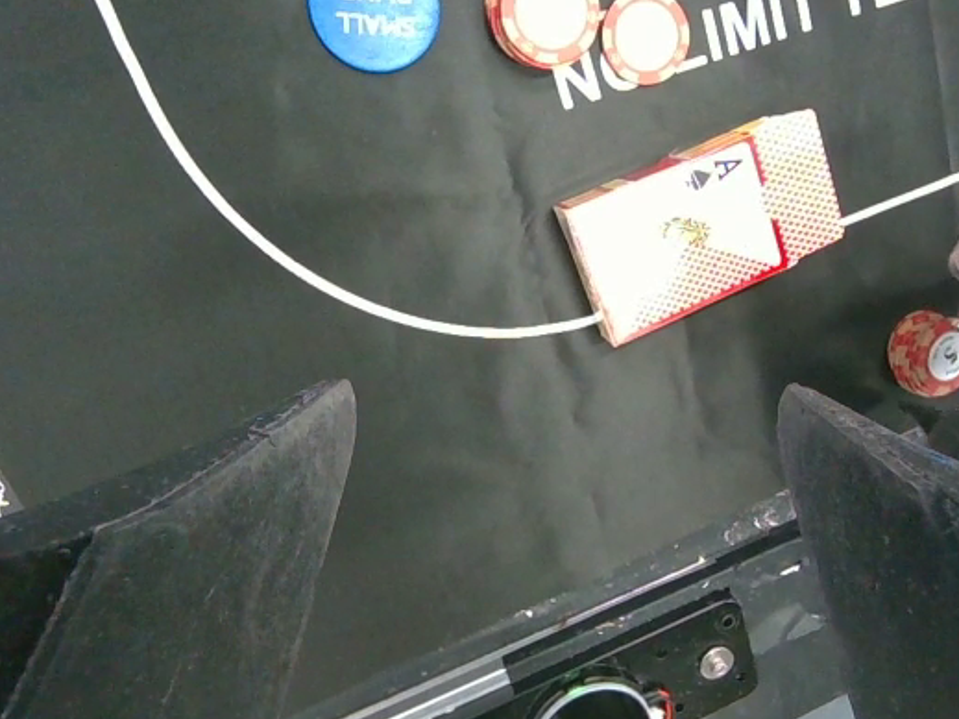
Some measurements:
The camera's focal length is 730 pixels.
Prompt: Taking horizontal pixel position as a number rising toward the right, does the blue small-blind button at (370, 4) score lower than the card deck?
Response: Yes.

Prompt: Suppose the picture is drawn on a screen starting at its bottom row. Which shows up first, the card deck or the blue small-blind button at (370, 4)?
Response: The card deck.

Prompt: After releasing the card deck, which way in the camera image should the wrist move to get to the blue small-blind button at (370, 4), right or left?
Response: Left.

